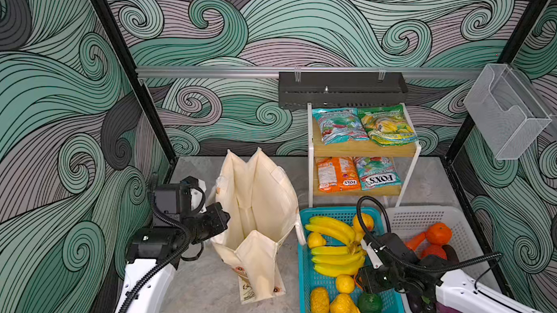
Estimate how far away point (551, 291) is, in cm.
79.0
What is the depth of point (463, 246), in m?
0.902
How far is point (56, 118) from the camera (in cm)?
68.4
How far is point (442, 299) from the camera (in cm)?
55.2
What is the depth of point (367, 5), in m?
0.828
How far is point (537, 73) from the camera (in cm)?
83.1
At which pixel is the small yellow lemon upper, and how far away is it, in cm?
(315, 240), 93.3 cm
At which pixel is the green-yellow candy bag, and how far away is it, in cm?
(386, 126), 79.3 cm
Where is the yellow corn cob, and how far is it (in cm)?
(320, 301), 80.8 cm
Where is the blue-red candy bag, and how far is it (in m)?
(335, 125), 0.793 m
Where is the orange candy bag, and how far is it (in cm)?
(334, 174), 93.3 cm
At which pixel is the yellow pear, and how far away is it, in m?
(343, 307), 0.786 m
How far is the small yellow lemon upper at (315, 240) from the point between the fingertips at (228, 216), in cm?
31.2
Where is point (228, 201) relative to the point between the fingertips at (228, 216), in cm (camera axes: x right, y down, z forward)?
-0.5, -3.6, 2.2
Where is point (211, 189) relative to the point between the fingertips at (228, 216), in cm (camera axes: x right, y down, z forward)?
-4.4, -6.9, 0.6
